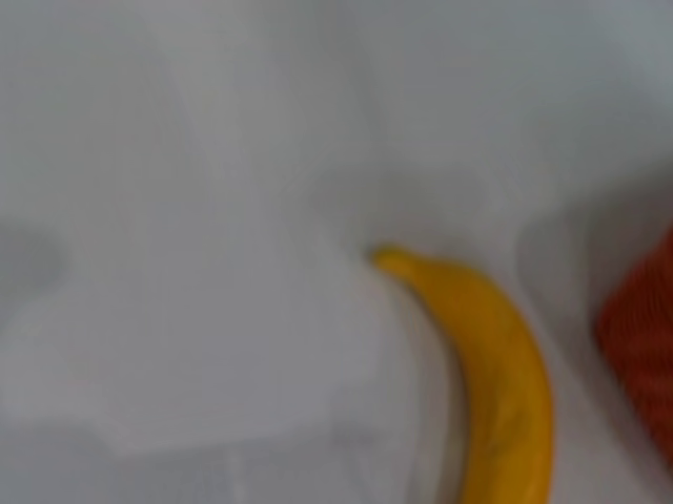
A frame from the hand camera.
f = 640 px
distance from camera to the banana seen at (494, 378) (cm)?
32 centimetres.
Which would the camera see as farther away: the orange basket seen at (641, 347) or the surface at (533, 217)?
The surface at (533, 217).
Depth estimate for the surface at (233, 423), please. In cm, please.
30 centimetres.
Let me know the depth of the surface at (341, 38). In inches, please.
15 inches.
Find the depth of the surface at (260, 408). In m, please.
0.31 metres.
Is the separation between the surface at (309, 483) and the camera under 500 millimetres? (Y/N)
Y.
